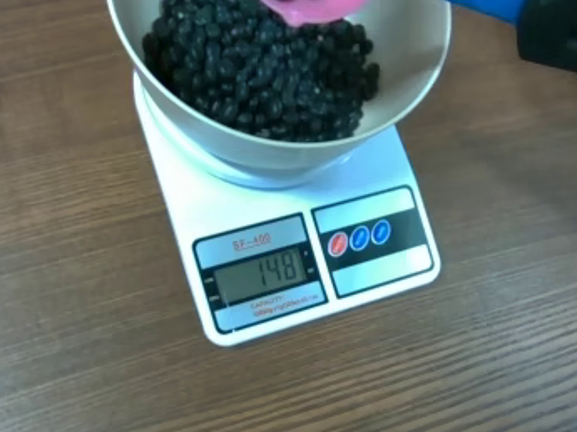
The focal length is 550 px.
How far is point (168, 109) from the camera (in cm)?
25.0
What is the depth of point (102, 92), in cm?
33.6
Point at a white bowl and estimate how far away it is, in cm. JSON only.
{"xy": [403, 17], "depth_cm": 30.0}
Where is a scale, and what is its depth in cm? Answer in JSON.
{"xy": [308, 243], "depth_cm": 31.9}
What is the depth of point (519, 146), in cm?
38.5
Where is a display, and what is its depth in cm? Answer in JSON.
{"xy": [275, 272], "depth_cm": 31.5}
